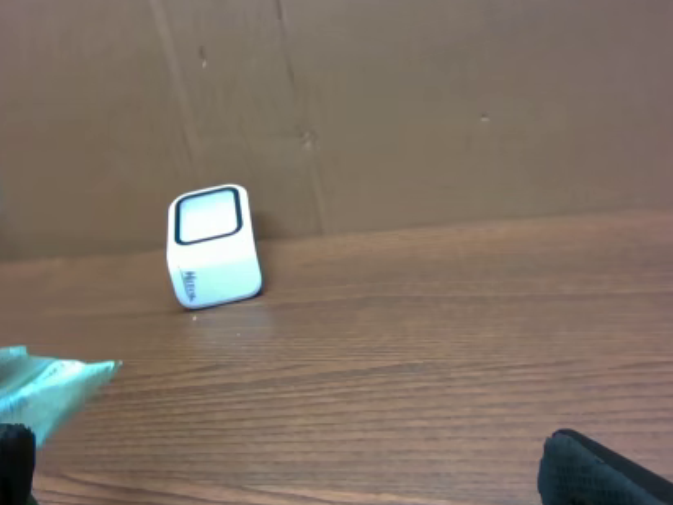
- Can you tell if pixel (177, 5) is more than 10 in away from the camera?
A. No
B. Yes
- B
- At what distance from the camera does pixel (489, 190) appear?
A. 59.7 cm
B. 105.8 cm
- A
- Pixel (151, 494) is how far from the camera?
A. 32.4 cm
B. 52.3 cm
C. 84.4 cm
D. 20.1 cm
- A
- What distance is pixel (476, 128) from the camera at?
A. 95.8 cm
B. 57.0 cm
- B
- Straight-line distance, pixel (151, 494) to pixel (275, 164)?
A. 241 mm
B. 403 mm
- B
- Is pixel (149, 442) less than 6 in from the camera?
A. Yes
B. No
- B
